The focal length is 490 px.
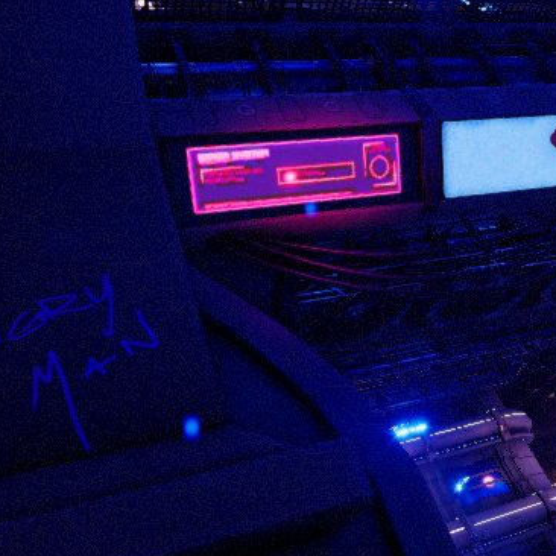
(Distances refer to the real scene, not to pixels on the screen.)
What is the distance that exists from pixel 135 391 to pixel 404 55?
10.2 meters

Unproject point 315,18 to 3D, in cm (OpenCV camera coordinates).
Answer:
(73, -521, 1014)

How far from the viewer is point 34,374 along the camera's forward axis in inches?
160

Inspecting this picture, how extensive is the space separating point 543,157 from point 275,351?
270 inches

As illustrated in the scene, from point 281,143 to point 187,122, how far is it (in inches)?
61.2

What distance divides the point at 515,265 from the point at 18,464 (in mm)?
8047

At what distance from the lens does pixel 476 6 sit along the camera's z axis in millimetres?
11344

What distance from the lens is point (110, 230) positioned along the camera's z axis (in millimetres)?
5239

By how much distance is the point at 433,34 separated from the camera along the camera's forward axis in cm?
1106

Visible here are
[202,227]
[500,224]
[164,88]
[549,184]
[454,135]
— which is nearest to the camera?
[202,227]

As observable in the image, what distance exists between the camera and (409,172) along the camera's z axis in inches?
353

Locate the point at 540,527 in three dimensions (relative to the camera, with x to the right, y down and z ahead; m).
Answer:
(13.30, 12.77, 24.66)

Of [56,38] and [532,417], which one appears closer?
[56,38]

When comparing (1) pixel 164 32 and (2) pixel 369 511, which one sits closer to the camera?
(2) pixel 369 511

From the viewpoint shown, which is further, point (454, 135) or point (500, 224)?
point (500, 224)

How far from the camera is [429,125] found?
350 inches

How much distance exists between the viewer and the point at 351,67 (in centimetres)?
990

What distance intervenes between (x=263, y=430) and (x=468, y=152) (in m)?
6.39

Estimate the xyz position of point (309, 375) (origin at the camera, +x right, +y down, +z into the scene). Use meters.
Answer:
(0.44, 1.42, 6.96)

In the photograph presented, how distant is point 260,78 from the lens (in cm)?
920

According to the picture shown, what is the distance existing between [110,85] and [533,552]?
29.1 m

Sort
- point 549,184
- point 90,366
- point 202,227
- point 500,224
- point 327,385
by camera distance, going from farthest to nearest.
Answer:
point 500,224, point 549,184, point 202,227, point 327,385, point 90,366

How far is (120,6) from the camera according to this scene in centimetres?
644
